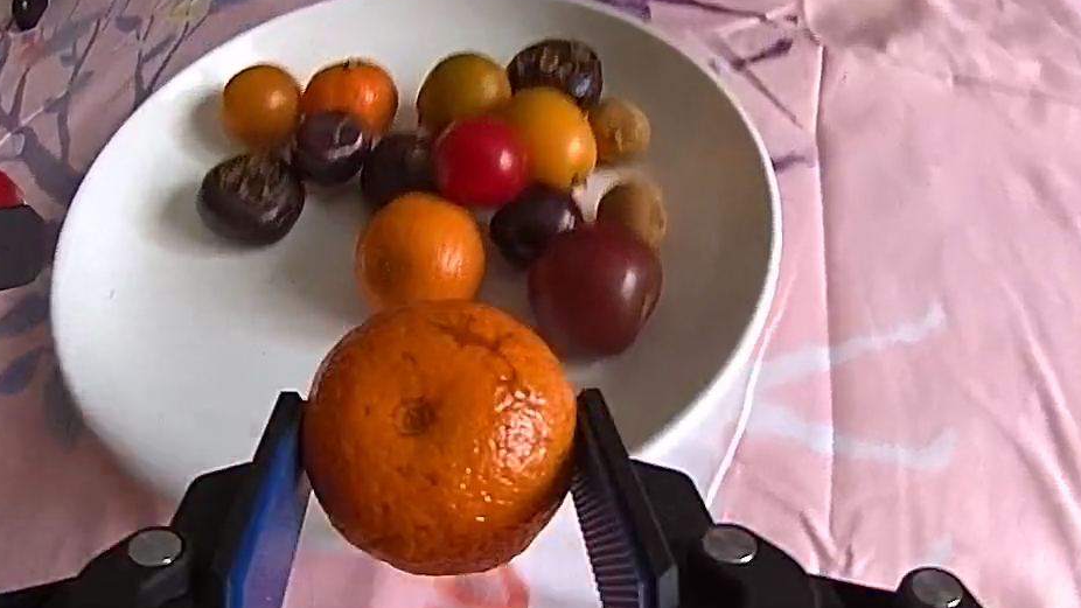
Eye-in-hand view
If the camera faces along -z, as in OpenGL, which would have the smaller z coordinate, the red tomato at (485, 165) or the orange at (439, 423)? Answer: The red tomato
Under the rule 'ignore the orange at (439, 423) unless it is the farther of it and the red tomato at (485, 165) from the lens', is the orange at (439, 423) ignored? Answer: Yes
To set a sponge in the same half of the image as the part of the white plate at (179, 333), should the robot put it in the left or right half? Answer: Left
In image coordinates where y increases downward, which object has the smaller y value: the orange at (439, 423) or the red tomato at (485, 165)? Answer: The red tomato
